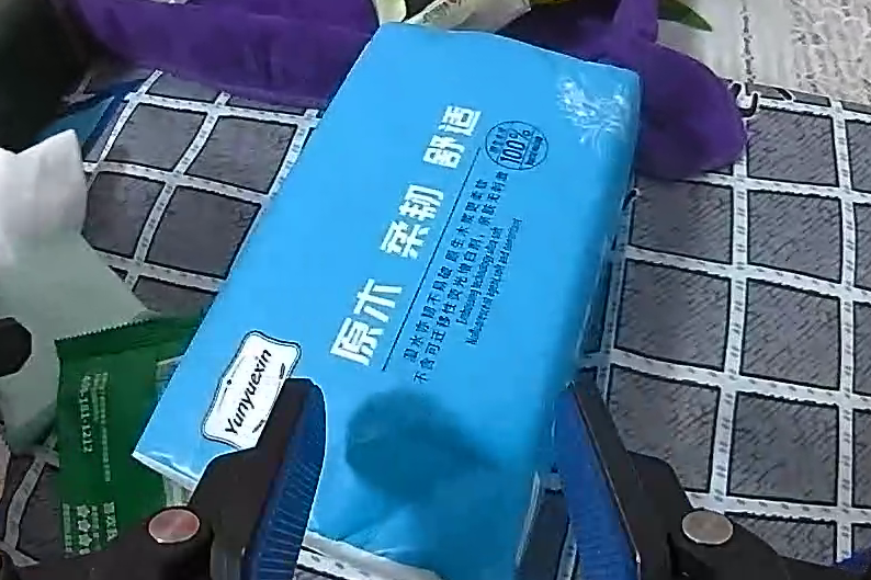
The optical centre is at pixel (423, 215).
Q: Determine the vector, in centimetres, from the camera's origin to the blue tissue pack, with components along x right, y down, z forward.
A: (-0.3, 0.5, 15.9)
